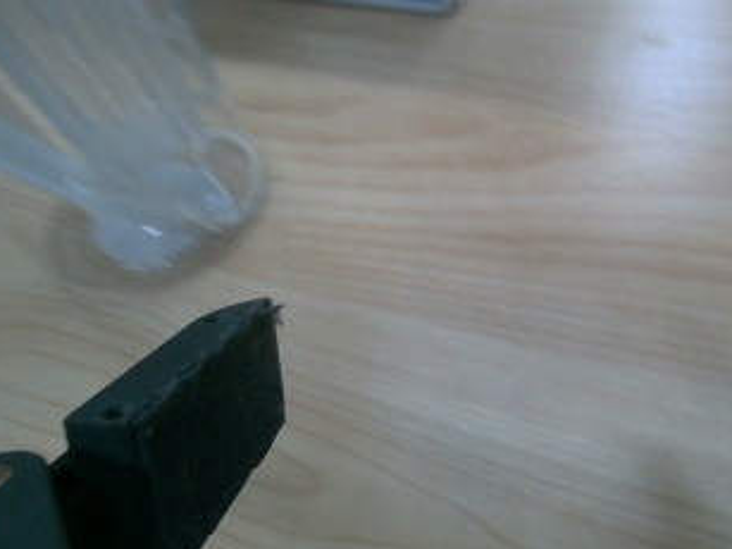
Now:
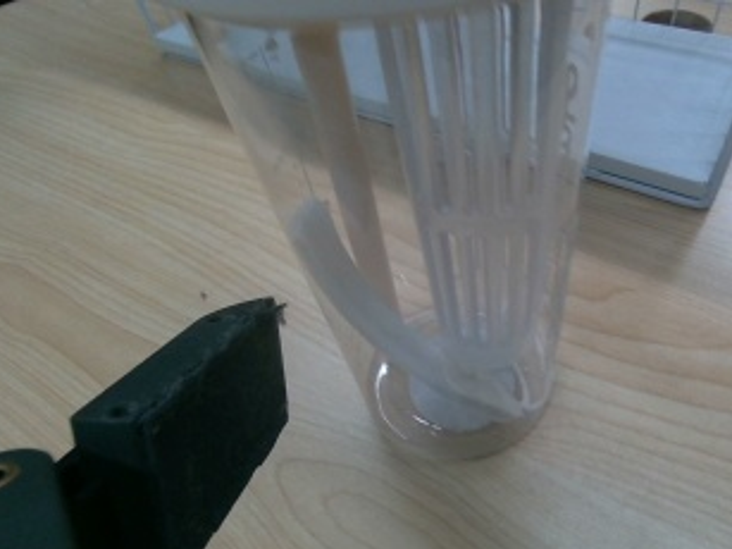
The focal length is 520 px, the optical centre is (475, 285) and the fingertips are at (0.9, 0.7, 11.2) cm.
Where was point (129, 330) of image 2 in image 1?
out of view
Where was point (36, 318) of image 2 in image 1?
out of view
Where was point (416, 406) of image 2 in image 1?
[103, 251]
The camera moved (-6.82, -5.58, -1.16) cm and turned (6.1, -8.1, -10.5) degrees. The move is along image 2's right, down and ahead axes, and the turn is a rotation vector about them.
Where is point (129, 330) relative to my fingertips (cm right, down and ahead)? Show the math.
In image 1: out of view, so can't triangulate
Estimated depth ≈ 22.3 cm
Right of the camera ≈ -15.0 cm
Down from the camera ≈ 1.9 cm
Offset = (right, down, depth) − fingertips = (-15.0, 1.9, 22.3) − (0.9, 0.7, 11.2) = (-15.9, 1.2, 11.1) cm
Between the fingers? no
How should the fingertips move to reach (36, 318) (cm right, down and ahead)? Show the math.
In image 1: out of view, so can't triangulate
Estimated depth ≈ 23.0 cm
Right of the camera ≈ -19.6 cm
Down from the camera ≈ 1.5 cm
Offset = (right, down, depth) − fingertips = (-19.6, 1.5, 23.0) − (0.9, 0.7, 11.2) = (-20.5, 0.8, 11.8) cm
Between the fingers? no
